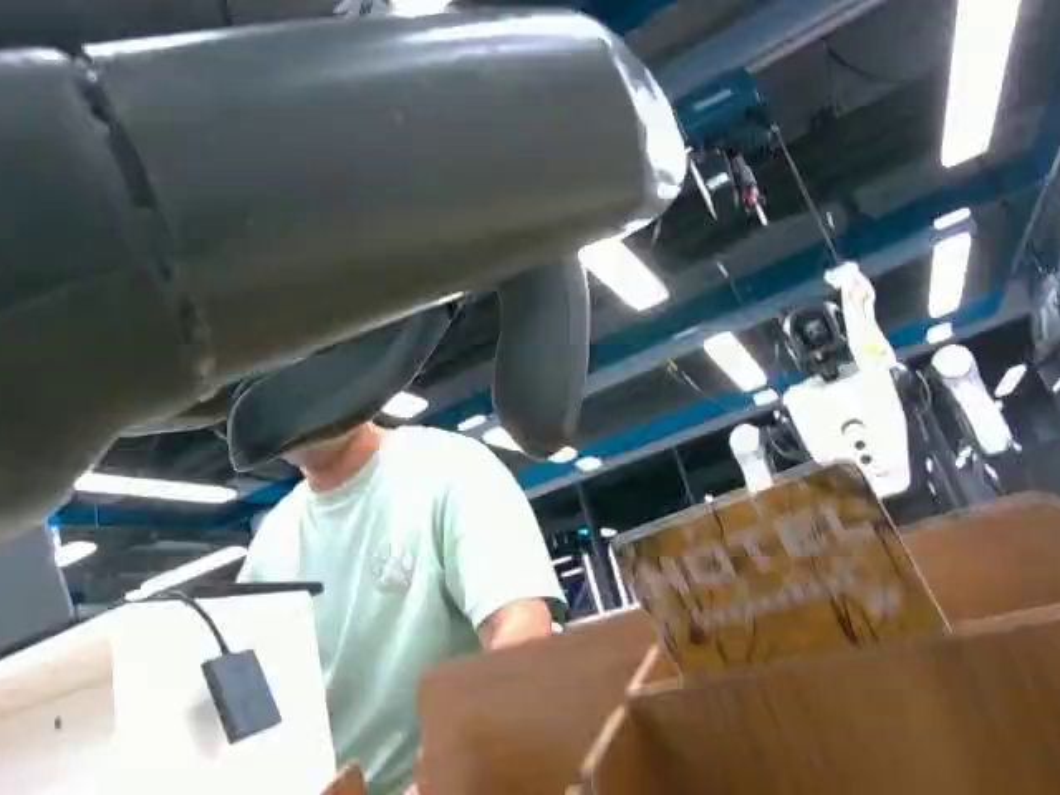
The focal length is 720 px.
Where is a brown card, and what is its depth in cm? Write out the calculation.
Location: (780, 572)
Edge pixels: (657, 629), (899, 538)
Size in pixels = sqrt((899 - 657)**2 + (629 - 538)**2) = 259 px
True size ~ 5.6 cm
Distance = focal length * true size / size in pixels = 720 * 5.6 / 259 = 15.6 cm
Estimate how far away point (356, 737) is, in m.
0.92
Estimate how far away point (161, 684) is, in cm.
57.5
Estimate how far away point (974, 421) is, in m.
1.71
